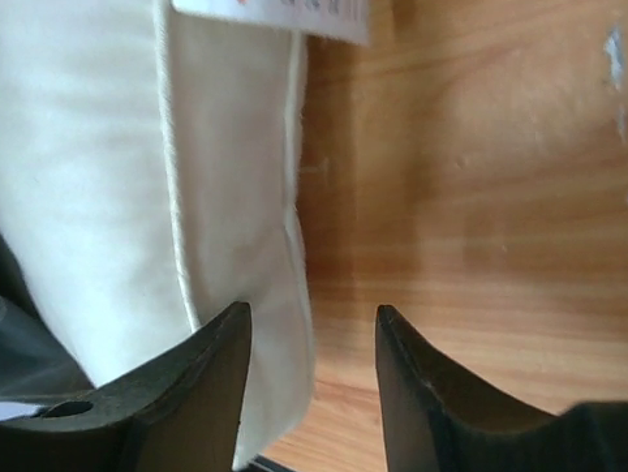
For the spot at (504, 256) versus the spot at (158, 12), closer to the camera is the spot at (158, 12).
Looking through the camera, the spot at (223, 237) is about 14cm away.
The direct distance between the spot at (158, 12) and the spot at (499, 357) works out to 14cm.
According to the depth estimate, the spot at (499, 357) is 16cm from the camera.
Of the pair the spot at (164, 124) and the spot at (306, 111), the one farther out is the spot at (306, 111).
